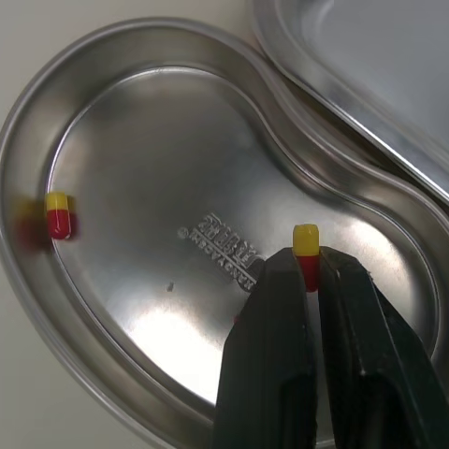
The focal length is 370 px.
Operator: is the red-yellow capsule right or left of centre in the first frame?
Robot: left
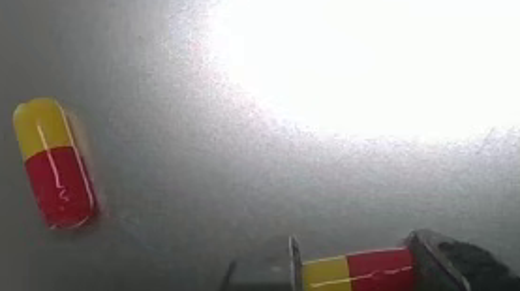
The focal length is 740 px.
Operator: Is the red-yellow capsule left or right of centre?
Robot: left
